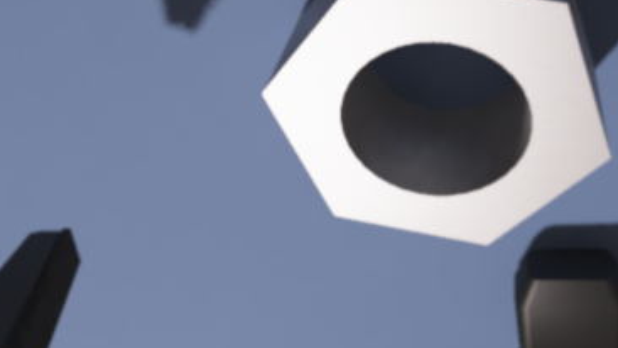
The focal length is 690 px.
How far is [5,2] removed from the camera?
4.52 inches

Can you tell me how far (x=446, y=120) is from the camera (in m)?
0.107

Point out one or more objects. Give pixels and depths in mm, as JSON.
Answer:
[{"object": "nut", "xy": [433, 149], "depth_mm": 102}, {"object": "plug", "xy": [573, 313], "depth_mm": 119}]

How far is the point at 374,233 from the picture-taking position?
5.17 inches

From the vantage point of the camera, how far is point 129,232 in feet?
0.481

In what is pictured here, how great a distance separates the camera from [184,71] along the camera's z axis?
11.6 cm

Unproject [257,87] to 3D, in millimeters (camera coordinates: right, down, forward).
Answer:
(-8, -14, 115)

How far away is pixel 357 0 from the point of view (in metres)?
0.078

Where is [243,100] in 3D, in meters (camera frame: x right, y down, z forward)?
(-0.011, -0.012, 0.117)

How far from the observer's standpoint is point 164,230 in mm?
144

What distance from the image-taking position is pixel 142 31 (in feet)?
0.369
